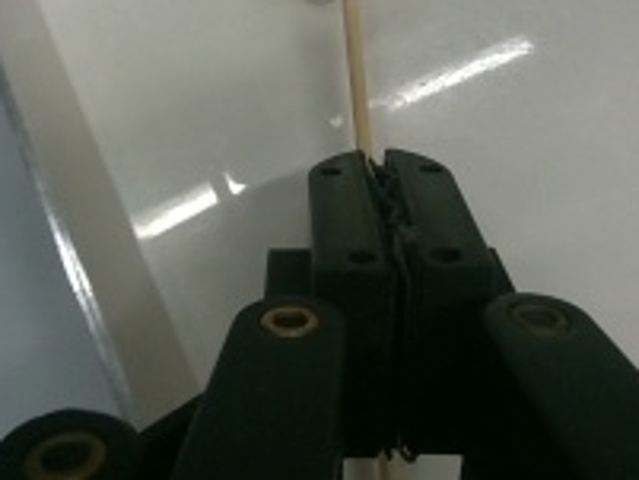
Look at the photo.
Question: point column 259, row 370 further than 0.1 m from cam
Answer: No.

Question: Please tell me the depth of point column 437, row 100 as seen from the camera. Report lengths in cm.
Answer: 12.5 cm.

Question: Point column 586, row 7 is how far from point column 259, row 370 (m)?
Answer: 0.105 m.

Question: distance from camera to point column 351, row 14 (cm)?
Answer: 12.5 cm.

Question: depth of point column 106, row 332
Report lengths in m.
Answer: 0.105 m.

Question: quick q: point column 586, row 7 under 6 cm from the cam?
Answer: No.

